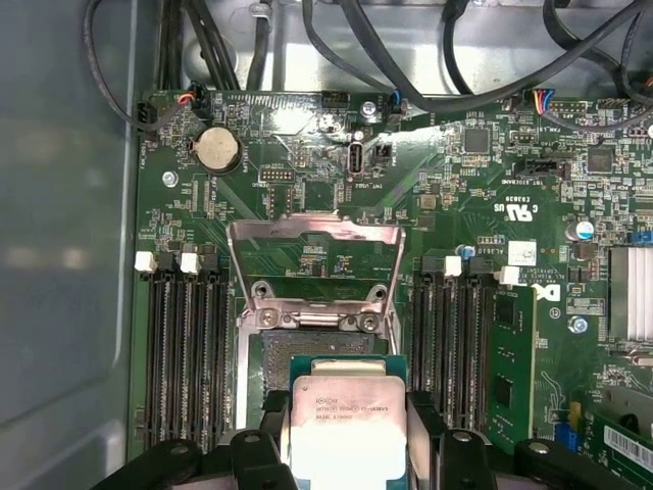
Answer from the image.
What distance separates the surface at (331,286) from the camera? Answer in centimeters. Digits only. 19.1
I want to know how far the surface at (134,131) is from the camera. Answer in centimeters. Digits only. 19.2
For this image, determine the depth of the surface at (297,209). Answer in centimeters. Digits only. 19.3
